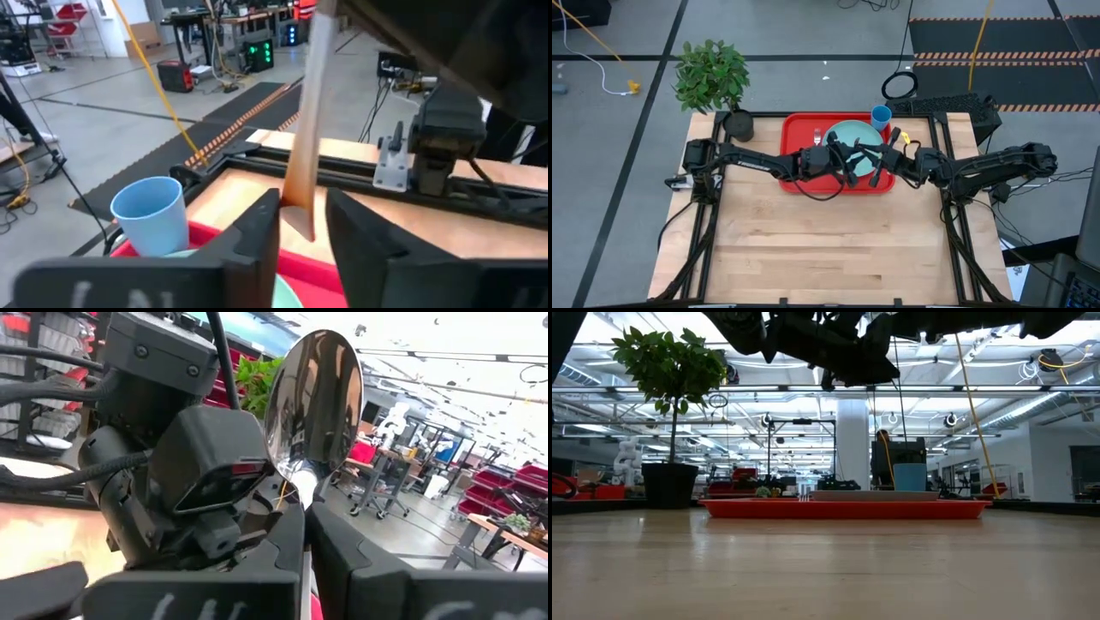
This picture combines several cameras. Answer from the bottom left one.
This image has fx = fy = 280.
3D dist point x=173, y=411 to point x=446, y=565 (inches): 112.7
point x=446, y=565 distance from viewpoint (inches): 94.3
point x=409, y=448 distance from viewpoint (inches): 142.9
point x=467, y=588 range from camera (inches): 1.3
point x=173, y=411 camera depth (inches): 6.7
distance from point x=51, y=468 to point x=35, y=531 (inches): 8.9
